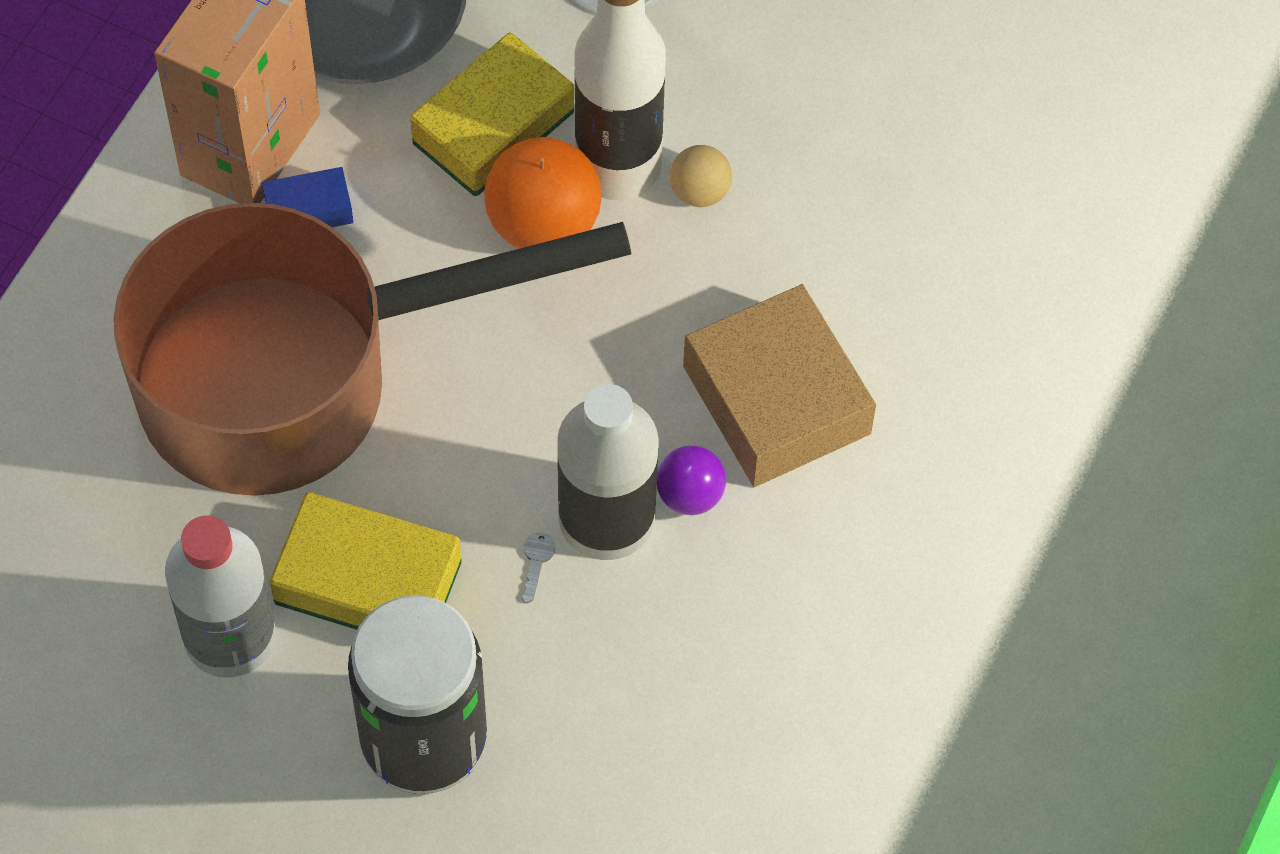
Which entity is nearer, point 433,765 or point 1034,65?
point 433,765

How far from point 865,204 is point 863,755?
407 mm

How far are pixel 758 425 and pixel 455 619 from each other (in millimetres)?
278

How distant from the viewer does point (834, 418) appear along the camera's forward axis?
2.129 m

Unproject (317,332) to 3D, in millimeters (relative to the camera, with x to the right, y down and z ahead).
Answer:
(-217, -64, 2198)

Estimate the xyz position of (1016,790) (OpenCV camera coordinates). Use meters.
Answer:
(0.238, 0.230, 2.061)

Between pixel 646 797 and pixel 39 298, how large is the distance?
0.545 metres

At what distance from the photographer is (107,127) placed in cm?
302.2

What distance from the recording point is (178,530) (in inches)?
84.03

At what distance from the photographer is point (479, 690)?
197.2 cm

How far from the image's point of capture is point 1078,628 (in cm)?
211.3

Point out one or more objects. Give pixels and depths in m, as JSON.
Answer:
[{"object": "ball", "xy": [700, 176], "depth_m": 2.217}, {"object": "box", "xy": [238, 91], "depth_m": 2.117}]

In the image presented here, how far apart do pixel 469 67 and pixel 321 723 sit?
0.482 m

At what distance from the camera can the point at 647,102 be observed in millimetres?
2153

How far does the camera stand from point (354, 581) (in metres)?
2.081

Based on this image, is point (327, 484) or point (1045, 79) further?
point (1045, 79)

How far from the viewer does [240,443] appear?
207.4 cm
